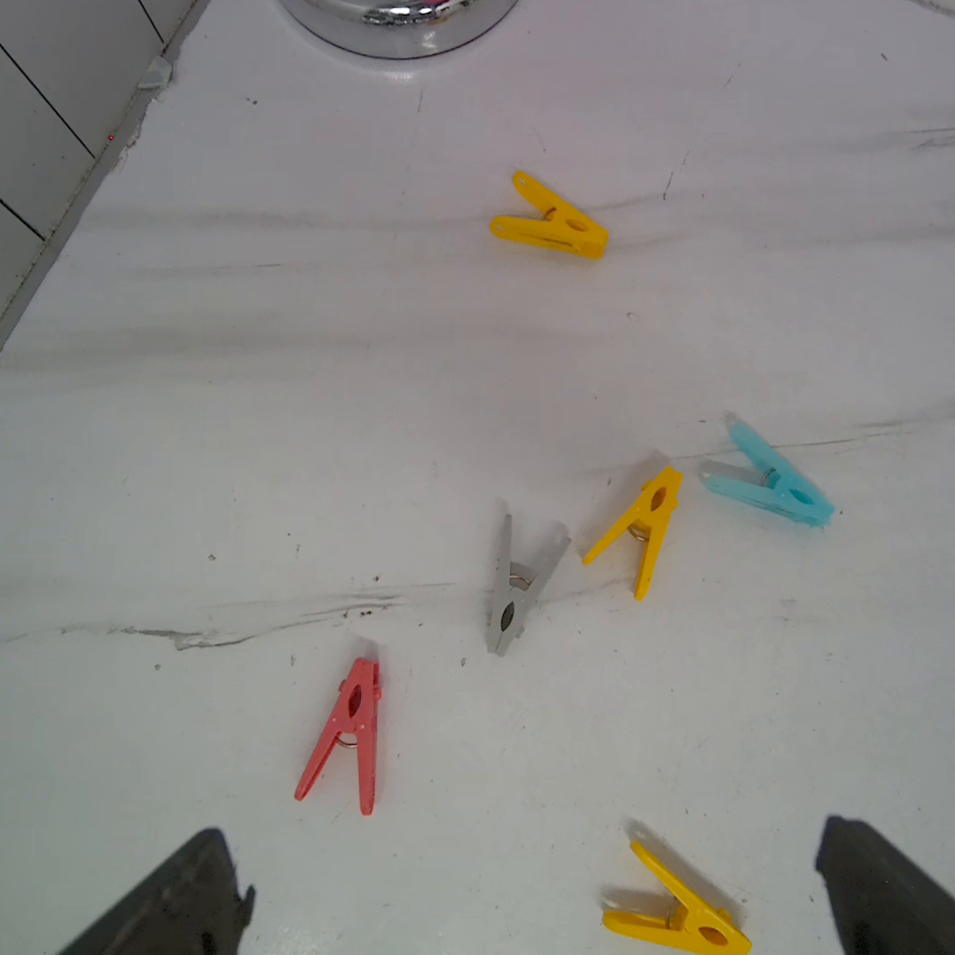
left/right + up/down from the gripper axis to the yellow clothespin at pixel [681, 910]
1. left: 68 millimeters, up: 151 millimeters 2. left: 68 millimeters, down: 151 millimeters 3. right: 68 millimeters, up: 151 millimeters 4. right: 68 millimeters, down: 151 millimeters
4.
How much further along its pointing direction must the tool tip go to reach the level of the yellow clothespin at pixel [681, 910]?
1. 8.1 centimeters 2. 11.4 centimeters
1.
